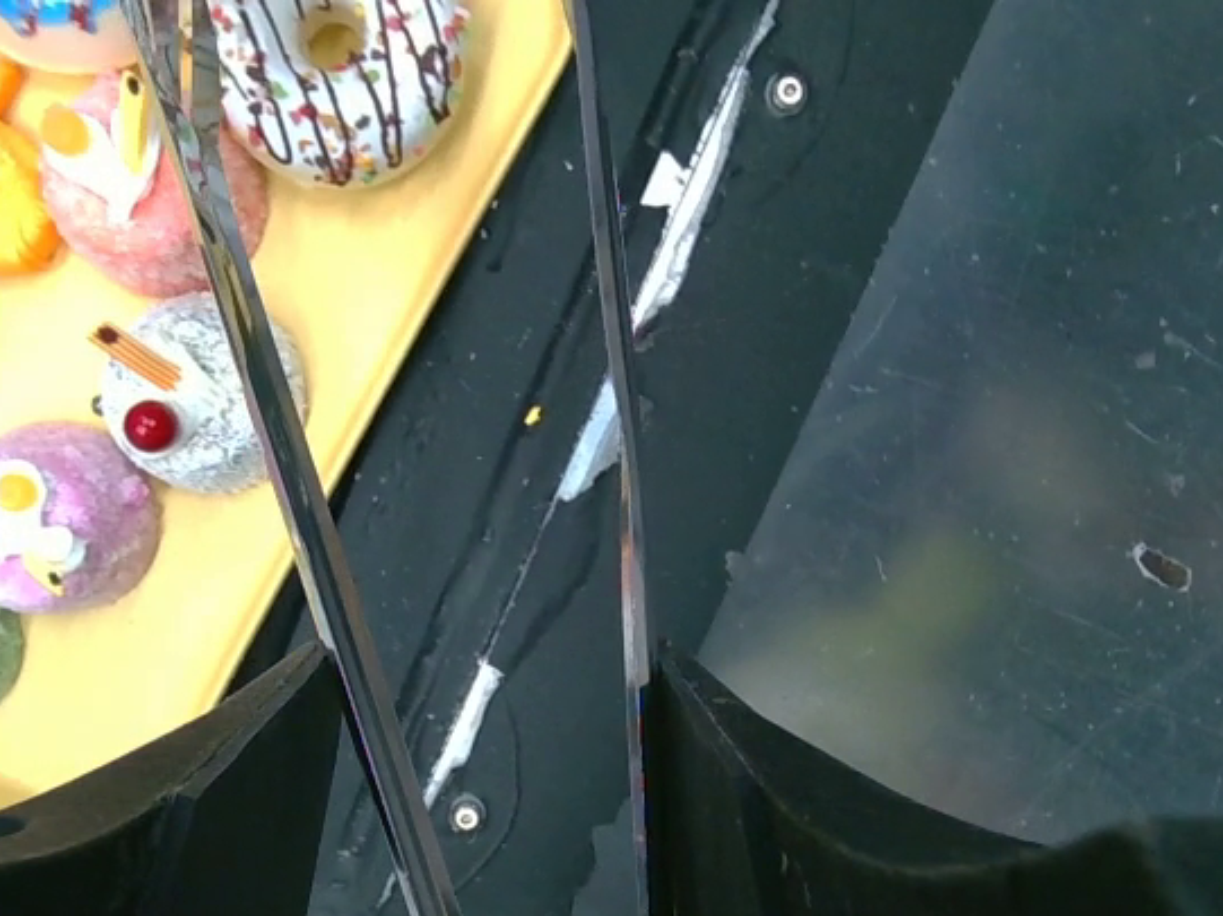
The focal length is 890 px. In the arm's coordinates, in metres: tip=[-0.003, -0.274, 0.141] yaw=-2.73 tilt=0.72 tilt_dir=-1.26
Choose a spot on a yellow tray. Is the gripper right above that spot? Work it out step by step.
Yellow tray: at (353, 265)
Going straight down, the gripper lands at: (478, 547)
Error right in the image: about -0.035 m
Error up in the image: about 0.085 m
Image right, in the arm's axes = (cos(yaw), sin(yaw)) = (cos(-2.73), sin(-2.73)) = (-0.916, -0.400)
Image up, in the arm's axes = (-sin(yaw), cos(yaw)) = (0.400, -0.916)
Move = error right * image right + error up * image up = -0.035 * (-0.916, -0.400) + 0.085 * (0.400, -0.916) = (0.066, -0.064) m
Target = tip + move = (-0.003, -0.274) + (0.066, -0.064) = (0.063, -0.338) m
Distance to move = sqrt(0.066^2 + (-0.064)^2) = 0.092 m
Lined up (within 0.02 m)? 0.092 >= 0.02, so no
